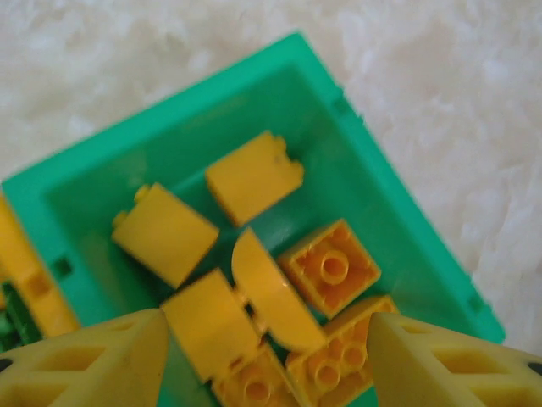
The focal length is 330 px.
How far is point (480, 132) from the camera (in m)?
0.22
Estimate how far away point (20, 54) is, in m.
0.19
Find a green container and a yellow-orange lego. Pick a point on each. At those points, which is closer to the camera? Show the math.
Green container: pixel (66, 198), depth ≈ 11.8 cm
Yellow-orange lego: pixel (330, 266), depth ≈ 15.6 cm
Compare the depths: 11.8 < 15.6
Closer: green container
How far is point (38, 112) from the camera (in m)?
0.19
